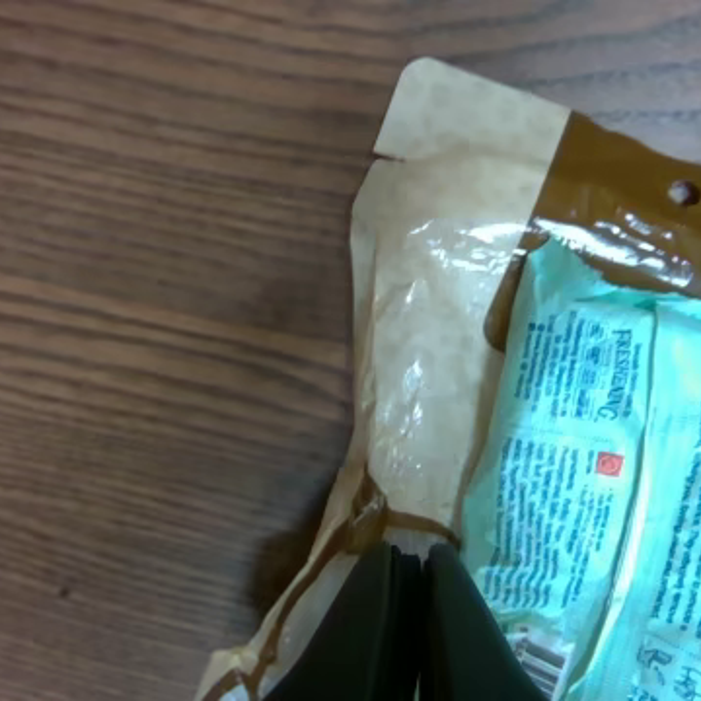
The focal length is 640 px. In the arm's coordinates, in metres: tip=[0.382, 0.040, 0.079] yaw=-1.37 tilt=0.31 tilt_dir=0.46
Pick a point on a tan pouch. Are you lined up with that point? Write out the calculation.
Tan pouch: at (427, 333)
Where the gripper would land: (422, 463)
Gap right in the image ≈ 0.000 m
Gap up in the image ≈ 0.029 m
Image right, in the arm's axes = (cos(yaw), sin(yaw)) = (cos(-1.37), sin(-1.37)) = (0.199, -0.980)
Image up, in the arm's axes = (-sin(yaw), cos(yaw)) = (0.980, 0.199)
Move = gap right × image right + gap up × image up = 0.000 × (0.199, -0.980) + 0.029 × (0.980, 0.199) = (0.028, 0.006) m
Target = tip + move = (0.382, 0.040) + (0.028, 0.006) = (0.410, 0.046) m
Length of the move = √(0.028² + 0.006²) = 0.029 m
Lined up (within 0.02 m)? 0.029 ≥ 0.02, so no
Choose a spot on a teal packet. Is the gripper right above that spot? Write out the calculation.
Teal packet: at (663, 485)
Where the gripper would land: (422, 463)
Gap right in the image ≈ 0.051 m
Gap up in the image ≈ 0.001 m
Image right, in the arm's axes = (cos(yaw), sin(yaw)) = (cos(-1.37), sin(-1.37)) = (0.199, -0.980)
Image up, in the arm's axes = (-sin(yaw), cos(yaw)) = (0.980, 0.199)
Move = gap right × image right + gap up × image up = 0.051 × (0.199, -0.980) + 0.001 × (0.980, 0.199) = (0.011, -0.050) m
Target = tip + move = (0.382, 0.040) + (0.011, -0.050) = (0.393, -0.010) m
Length of the move = √(0.011² + (-0.050)²) = 0.051 m
Lined up (within 0.02 m)? 0.051 ≥ 0.02, so no
